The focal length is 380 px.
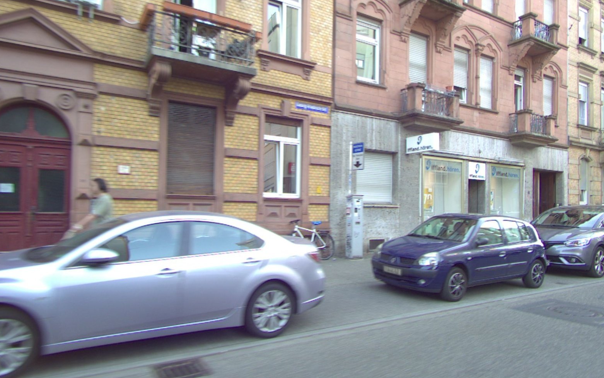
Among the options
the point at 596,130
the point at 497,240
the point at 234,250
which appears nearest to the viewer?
the point at 234,250

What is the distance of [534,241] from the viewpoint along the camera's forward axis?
317 inches

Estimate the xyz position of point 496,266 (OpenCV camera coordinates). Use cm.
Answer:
(361, 139, 732)

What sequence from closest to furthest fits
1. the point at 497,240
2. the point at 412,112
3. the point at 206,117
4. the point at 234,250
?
the point at 234,250 < the point at 497,240 < the point at 206,117 < the point at 412,112

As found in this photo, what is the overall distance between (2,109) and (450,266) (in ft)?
29.2

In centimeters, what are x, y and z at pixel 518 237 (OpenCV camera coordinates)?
(429, 93, 783)

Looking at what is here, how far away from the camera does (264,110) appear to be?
393 inches

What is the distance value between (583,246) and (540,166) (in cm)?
919

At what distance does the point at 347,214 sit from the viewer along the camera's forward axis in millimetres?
10690

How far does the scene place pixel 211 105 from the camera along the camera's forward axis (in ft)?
30.7

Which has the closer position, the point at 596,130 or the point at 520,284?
the point at 520,284

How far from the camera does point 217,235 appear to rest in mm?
5525

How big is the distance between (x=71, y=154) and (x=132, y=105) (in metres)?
1.58

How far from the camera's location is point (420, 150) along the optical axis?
1306 cm

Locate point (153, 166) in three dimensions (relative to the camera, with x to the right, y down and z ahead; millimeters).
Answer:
(-3348, -487, 8389)

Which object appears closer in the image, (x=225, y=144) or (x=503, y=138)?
(x=225, y=144)

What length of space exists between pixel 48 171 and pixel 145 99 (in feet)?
8.10

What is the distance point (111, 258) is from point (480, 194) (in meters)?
13.7

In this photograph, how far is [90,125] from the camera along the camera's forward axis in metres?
7.72

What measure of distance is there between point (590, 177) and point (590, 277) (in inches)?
537

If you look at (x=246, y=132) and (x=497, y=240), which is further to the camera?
(x=246, y=132)

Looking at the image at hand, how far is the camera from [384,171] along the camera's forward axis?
1252 cm

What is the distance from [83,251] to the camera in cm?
360
